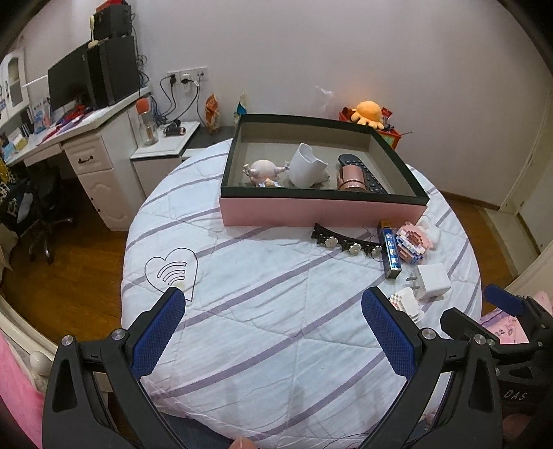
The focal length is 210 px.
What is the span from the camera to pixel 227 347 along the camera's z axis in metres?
0.165

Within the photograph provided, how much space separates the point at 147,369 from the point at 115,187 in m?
1.103

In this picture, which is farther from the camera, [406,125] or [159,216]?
[406,125]

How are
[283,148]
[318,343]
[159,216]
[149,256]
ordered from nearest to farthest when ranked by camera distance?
1. [318,343]
2. [149,256]
3. [159,216]
4. [283,148]

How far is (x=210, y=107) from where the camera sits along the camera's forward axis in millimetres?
974

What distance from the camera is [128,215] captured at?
100.9 centimetres

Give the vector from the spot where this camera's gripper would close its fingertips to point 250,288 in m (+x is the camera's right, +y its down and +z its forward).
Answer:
(-0.021, 0.026, 0.076)

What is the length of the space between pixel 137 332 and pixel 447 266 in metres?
0.352

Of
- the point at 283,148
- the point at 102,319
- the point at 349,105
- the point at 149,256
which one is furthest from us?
the point at 349,105

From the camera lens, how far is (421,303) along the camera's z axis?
0.195 meters

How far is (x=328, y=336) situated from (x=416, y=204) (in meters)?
0.210

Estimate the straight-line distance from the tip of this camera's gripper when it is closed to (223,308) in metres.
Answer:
0.087

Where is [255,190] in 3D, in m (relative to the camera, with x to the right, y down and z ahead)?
(-0.017, -0.040, 0.228)

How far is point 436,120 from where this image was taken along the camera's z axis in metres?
1.008

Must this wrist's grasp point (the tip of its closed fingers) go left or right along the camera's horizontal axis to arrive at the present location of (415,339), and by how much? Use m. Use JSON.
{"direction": "right", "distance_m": 0.056}

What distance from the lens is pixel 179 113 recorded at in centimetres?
107.7

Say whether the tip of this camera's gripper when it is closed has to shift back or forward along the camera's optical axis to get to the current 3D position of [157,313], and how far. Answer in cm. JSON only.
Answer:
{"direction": "back", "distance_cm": 5.0}

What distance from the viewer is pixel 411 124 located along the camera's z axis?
1.073 metres

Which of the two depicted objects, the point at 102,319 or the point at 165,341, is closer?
the point at 165,341

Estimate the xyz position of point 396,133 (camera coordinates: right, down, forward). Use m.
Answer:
(0.703, -0.530, 0.965)

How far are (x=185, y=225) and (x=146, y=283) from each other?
90mm

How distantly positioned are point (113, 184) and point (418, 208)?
45.97 inches

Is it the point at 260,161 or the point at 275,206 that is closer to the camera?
the point at 275,206

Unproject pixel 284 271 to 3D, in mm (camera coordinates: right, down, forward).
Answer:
(14, 46, 223)

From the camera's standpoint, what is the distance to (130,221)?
3.422ft

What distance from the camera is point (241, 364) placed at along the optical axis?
0.156 m

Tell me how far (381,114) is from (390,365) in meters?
1.182
